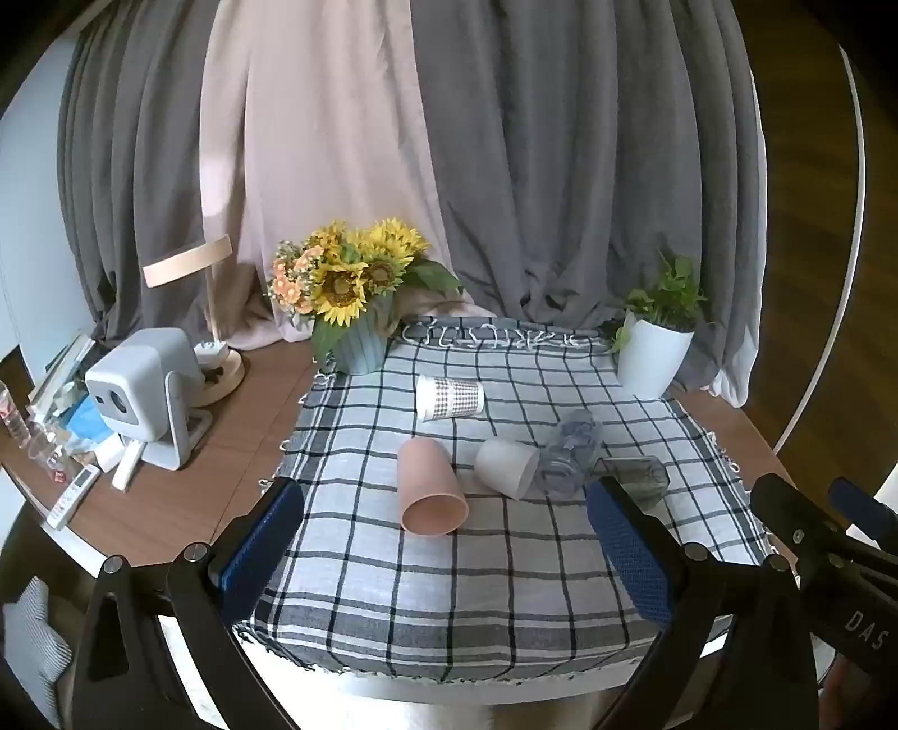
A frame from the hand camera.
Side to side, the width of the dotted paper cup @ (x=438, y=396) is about 2.2 inches.
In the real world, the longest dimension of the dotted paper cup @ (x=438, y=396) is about 4.0 inches.
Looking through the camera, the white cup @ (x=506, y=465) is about 15.0 inches away.
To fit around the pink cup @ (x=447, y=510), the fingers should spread 2.6 inches.
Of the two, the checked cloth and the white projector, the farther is the white projector.
